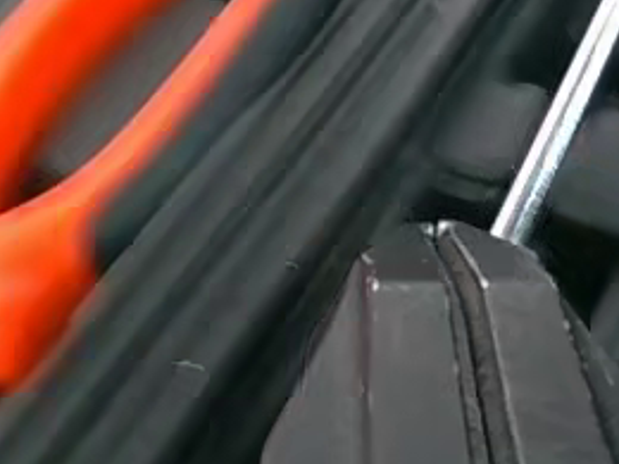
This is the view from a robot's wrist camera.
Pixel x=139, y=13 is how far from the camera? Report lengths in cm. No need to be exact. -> 15
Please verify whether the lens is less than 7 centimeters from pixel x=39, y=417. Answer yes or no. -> No.
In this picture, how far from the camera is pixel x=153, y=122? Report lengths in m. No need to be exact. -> 0.13
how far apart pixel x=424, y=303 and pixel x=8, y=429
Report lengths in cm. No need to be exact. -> 5
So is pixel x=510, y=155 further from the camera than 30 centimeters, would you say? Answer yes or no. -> No.
